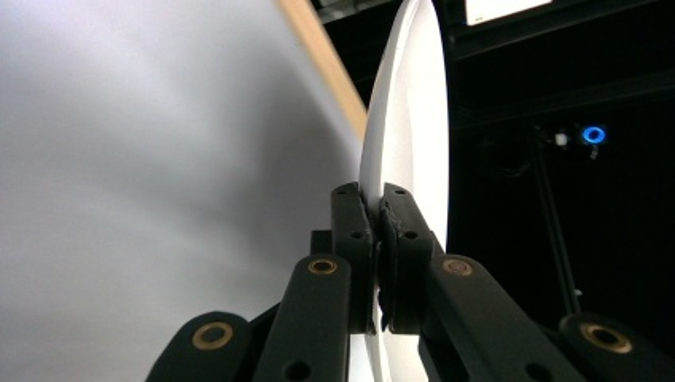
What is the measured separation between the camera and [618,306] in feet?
3.544

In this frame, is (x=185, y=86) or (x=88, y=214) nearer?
(x=88, y=214)

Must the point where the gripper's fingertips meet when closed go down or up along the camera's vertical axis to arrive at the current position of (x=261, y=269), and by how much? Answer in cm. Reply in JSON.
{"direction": "down", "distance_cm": 2.8}

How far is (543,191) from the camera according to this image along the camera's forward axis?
4.081 ft

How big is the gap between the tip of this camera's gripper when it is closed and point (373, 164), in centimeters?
2.6

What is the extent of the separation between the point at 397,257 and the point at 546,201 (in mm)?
1361

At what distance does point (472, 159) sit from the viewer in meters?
1.395

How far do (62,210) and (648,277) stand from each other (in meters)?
1.470

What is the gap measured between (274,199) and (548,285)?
1.265 m

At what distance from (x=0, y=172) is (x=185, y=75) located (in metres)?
0.066

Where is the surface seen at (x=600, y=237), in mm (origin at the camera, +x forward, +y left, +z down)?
(1154, -886, 157)

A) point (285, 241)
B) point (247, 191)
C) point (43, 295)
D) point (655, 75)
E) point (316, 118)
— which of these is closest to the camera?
point (43, 295)

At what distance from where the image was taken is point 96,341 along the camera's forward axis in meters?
0.087

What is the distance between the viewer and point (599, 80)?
121.7 cm

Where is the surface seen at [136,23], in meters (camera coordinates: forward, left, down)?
(0.108, 0.064, -0.053)

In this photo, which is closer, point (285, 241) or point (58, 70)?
point (58, 70)

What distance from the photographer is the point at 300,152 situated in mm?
200

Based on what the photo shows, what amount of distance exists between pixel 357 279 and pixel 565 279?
1313 millimetres

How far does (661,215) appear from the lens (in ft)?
3.670

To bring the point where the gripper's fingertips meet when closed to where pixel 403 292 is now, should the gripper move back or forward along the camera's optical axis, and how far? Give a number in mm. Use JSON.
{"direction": "back", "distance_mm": 33}

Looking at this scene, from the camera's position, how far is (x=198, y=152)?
0.416 ft

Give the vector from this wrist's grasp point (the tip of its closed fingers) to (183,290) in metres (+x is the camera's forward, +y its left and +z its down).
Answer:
(0.001, 0.061, 0.025)

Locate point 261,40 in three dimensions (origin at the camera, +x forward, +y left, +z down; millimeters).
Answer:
(175, 38, -76)

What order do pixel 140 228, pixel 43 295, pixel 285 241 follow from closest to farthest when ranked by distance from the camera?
1. pixel 43 295
2. pixel 140 228
3. pixel 285 241

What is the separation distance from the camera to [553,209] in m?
1.210

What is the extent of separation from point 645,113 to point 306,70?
1.495 metres

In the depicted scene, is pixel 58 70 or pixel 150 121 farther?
pixel 150 121
